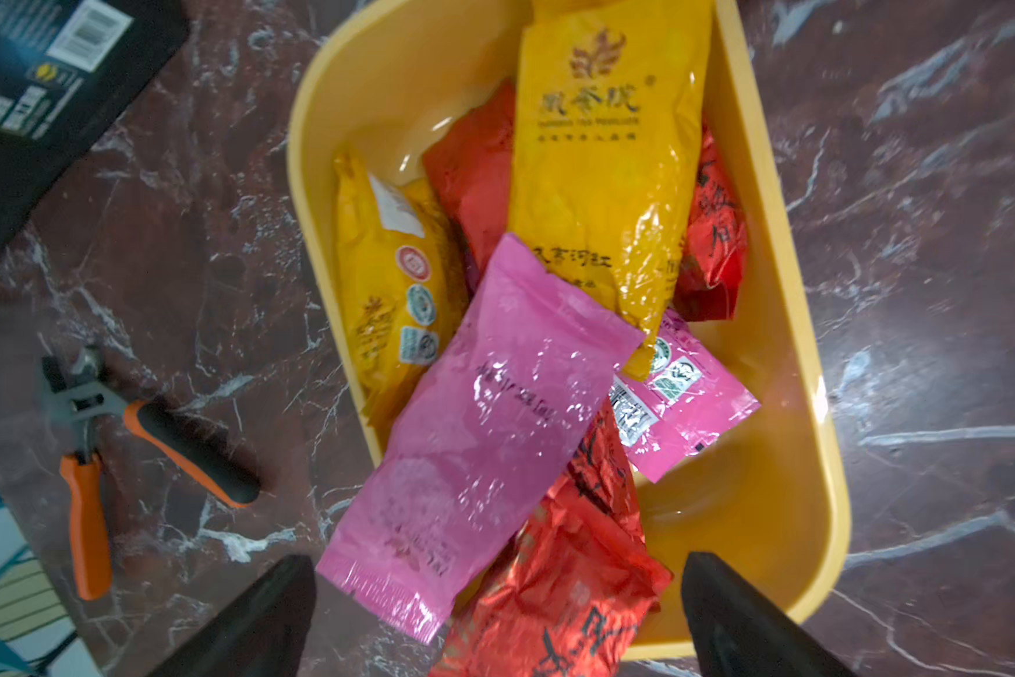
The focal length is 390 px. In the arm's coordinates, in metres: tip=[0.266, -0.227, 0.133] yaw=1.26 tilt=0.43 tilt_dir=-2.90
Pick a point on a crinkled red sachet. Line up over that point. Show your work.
Crinkled red sachet: pixel (557, 605)
Where the gripper would land: (520, 502)
Offset right in the image ≈ 0.012 m
Offset up in the image ≈ -0.035 m
Image right, in the arm's axes = (cos(yaw), sin(yaw)) = (cos(1.26), sin(1.26)) = (0.306, 0.952)
Image up, in the arm's axes = (-sin(yaw), cos(yaw)) = (-0.952, 0.306)
Move = offset right × image right + offset up × image up = 0.012 × (0.306, 0.952) + (-0.035) × (-0.952, 0.306) = (0.037, 0.001) m
Goal = tip + move = (0.266, -0.227) + (0.037, 0.001) = (0.303, -0.226) m
Distance to move = √(0.037² + 0.001²) = 0.037 m
Already lined up (within 0.02 m)? 0.037 ≥ 0.02, so no
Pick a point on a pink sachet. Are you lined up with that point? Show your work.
Pink sachet: pixel (482, 423)
Where the gripper would land: (520, 502)
Offset right in the image ≈ -0.011 m
Offset up in the image ≈ 0.025 m
Image right, in the arm's axes = (cos(yaw), sin(yaw)) = (cos(1.26), sin(1.26)) = (0.306, 0.952)
Image up, in the arm's axes = (-sin(yaw), cos(yaw)) = (-0.952, 0.306)
Move = offset right × image right + offset up × image up = -0.011 × (0.306, 0.952) + 0.025 × (-0.952, 0.306) = (-0.027, -0.003) m
Goal = tip + move = (0.266, -0.227) + (-0.027, -0.003) = (0.239, -0.230) m
Distance to move = √((-0.027)² + (-0.003)²) = 0.027 m
Lined up (within 0.02 m)? 0.027 ≥ 0.02, so no
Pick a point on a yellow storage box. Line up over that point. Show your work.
Yellow storage box: pixel (805, 340)
Where the gripper would land: (520, 502)
Offset right in the image ≈ 0.086 m
Offset up in the image ≈ 0.049 m
Image right, in the arm's axes = (cos(yaw), sin(yaw)) = (cos(1.26), sin(1.26)) = (0.306, 0.952)
Image up, in the arm's axes = (-sin(yaw), cos(yaw)) = (-0.952, 0.306)
Move = offset right × image right + offset up × image up = 0.086 × (0.306, 0.952) + 0.049 × (-0.952, 0.306) = (-0.020, 0.097) m
Goal = tip + move = (0.266, -0.227) + (-0.020, 0.097) = (0.246, -0.130) m
Distance to move = √((-0.020)² + 0.097²) = 0.099 m
Already lined up (within 0.02 m)? 0.099 ≥ 0.02, so no
